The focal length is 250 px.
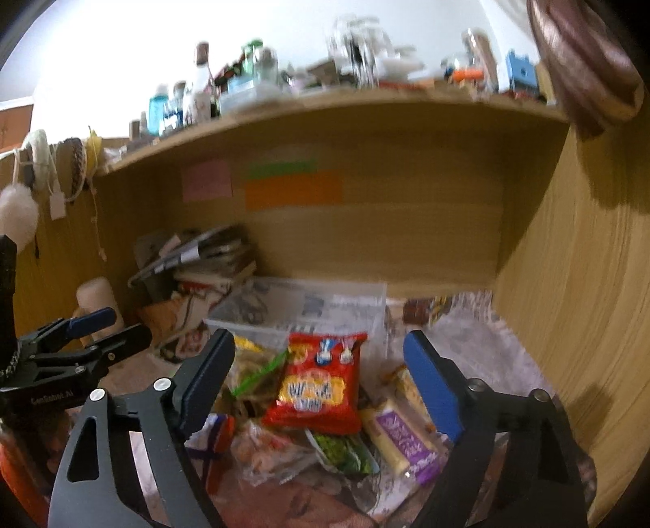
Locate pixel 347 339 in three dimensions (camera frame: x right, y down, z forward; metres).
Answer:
(0.032, 0.076, 0.265)

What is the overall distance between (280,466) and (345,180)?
43.8 cm

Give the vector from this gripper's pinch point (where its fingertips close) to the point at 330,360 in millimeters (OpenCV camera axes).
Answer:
(11, 57, 119)

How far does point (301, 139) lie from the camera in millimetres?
418

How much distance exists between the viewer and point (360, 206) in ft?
1.479

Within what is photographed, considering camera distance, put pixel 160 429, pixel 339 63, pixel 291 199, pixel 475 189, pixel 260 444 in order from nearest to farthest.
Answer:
pixel 160 429, pixel 260 444, pixel 339 63, pixel 475 189, pixel 291 199

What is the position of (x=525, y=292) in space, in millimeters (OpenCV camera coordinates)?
(328, 36, 297)

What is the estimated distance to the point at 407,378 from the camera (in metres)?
0.272

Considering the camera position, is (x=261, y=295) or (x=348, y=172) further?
(x=261, y=295)

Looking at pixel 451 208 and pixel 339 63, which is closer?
pixel 339 63

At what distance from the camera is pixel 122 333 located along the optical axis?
12.6cm

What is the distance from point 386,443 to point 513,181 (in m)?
0.436

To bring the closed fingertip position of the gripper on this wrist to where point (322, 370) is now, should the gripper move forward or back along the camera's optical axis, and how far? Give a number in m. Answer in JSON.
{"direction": "forward", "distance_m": 0.111}

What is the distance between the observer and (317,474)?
0.177 meters

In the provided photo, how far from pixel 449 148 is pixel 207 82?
1.353 ft

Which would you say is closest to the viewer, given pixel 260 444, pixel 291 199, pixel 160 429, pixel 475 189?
pixel 160 429

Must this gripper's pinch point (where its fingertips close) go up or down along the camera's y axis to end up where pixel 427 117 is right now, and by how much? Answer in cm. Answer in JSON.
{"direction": "up", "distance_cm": 23.0}

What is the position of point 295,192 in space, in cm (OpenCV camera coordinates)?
(-4.4, -15.0, 47.1)

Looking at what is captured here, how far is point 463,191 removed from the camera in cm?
38.8

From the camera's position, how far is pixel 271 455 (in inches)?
6.73

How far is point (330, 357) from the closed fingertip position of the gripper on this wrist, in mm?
134

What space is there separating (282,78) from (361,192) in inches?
9.81

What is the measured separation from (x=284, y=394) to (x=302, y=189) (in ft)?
1.201

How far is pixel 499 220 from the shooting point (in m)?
0.383

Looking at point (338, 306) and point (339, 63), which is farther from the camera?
point (338, 306)

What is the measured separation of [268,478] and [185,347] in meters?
0.305

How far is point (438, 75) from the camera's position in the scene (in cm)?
20.0
